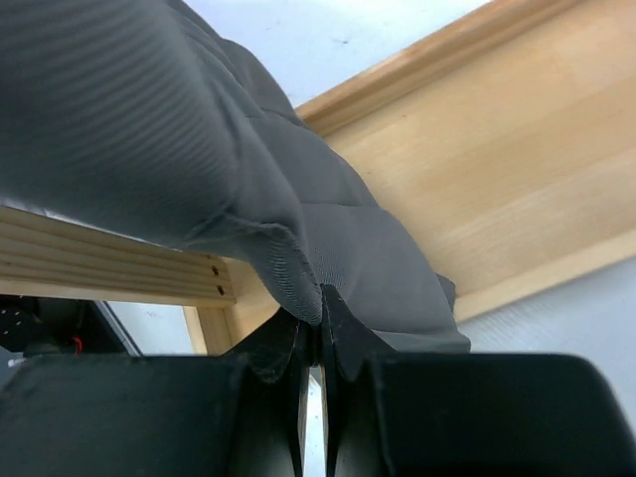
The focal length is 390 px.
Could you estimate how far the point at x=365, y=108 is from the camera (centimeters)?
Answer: 38.8 centimeters
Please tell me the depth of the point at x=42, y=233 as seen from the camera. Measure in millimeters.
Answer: 227 millimeters
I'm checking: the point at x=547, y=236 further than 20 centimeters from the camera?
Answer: yes
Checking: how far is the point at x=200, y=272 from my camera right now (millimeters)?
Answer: 366 millimeters
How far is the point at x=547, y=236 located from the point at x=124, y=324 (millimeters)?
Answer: 451 millimeters
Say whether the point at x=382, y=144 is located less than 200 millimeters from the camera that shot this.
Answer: no
